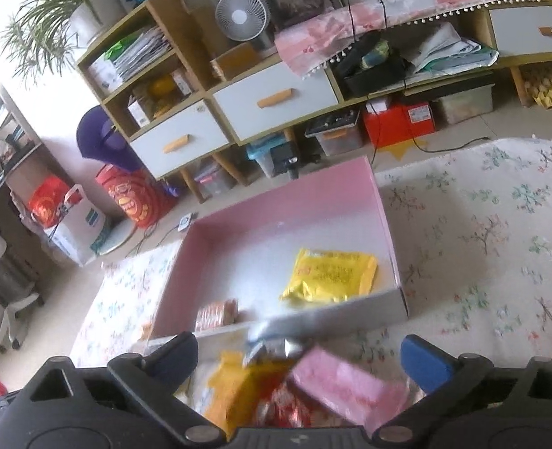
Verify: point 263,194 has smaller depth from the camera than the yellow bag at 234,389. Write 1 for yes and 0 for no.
0

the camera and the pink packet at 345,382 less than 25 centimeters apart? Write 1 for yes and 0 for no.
1

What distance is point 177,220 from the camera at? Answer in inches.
roughly 54 inches

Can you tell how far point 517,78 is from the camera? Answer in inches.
roughly 32 inches

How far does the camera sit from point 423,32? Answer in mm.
roughly 857 millimeters

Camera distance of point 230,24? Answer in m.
roughly 0.96 meters

